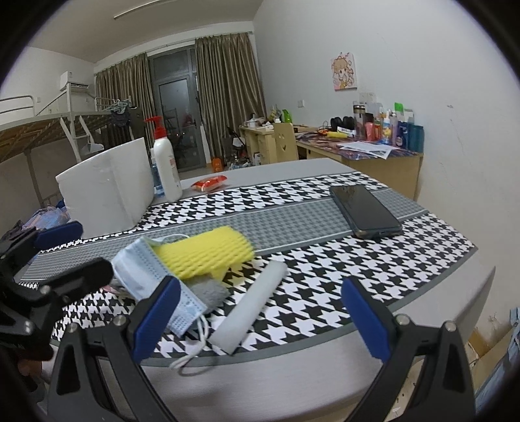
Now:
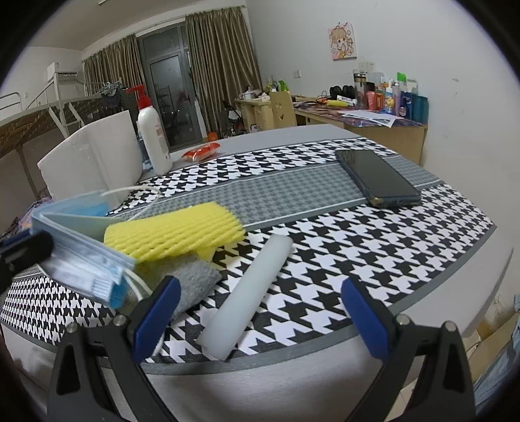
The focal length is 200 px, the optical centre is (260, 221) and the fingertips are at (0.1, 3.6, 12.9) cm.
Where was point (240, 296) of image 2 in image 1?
[244, 307]
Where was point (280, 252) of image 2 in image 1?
[277, 274]
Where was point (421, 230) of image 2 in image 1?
[399, 256]
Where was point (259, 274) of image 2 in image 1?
[259, 290]
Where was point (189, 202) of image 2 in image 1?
[200, 230]
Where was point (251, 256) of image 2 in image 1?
[253, 277]
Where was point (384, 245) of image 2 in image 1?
[363, 269]
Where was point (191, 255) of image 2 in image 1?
[206, 274]
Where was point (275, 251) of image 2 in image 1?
[272, 273]
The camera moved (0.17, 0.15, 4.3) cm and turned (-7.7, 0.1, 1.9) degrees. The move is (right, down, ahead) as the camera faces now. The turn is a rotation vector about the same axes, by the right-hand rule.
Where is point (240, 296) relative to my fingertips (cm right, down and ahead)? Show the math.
Match in image 1: (244, 307)
Lens distortion: too large to triangulate
Depth ≈ 12.6 cm
Right of the camera ≈ -1.4 cm
Down from the camera ≈ 5.0 cm
From the fingertips = (right, down, depth) - fingertips = (-1.4, 5.0, 12.6) - (0.1, 3.6, 12.9) = (-1.5, 1.4, -0.3) cm
Between the fingers? maybe
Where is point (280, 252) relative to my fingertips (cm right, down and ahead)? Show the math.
Match in image 1: (277, 274)
Lens distortion: small
With the camera's turn undone = (277, 274) rotated by (7.7, -0.1, -1.9) degrees = (277, 245)
Shift in y = 245 - 252 = -7 px, too small to triangulate
Depth ≈ 15.5 cm
Right of the camera = (x - centre x) × depth / focal length = (280 - 260) × 15.5 / 200 = 1.6 cm
Down from the camera = (y - centre y) × depth / focal length = (252 - 221) × 15.5 / 200 = 2.4 cm
From the fingertips = (right, down, depth) - fingertips = (1.6, 2.4, 15.5) - (0.1, 3.6, 12.9) = (1.5, -1.2, 2.6) cm
Between the fingers? no
